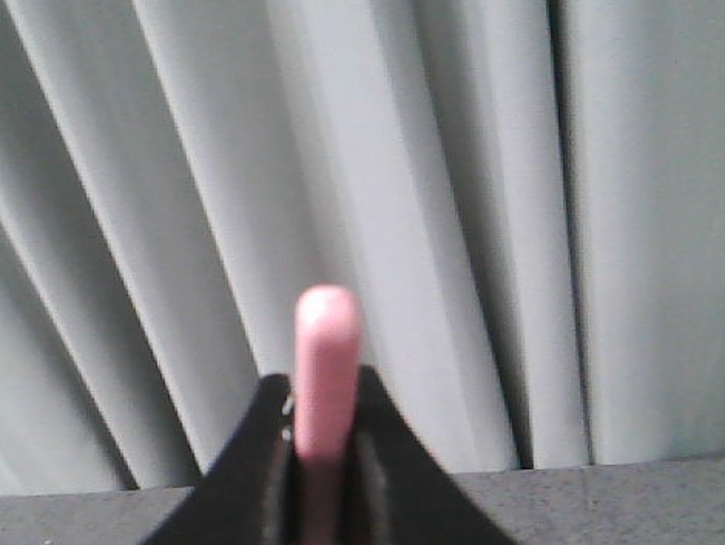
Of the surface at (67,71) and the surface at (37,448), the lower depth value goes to the surface at (67,71).
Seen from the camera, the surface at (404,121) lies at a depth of 473 millimeters.
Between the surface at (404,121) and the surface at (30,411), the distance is 418 millimeters.
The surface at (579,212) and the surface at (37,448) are 497 millimeters apart.
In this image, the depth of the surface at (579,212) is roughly 509 millimeters.
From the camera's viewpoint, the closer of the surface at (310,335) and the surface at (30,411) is the surface at (310,335).
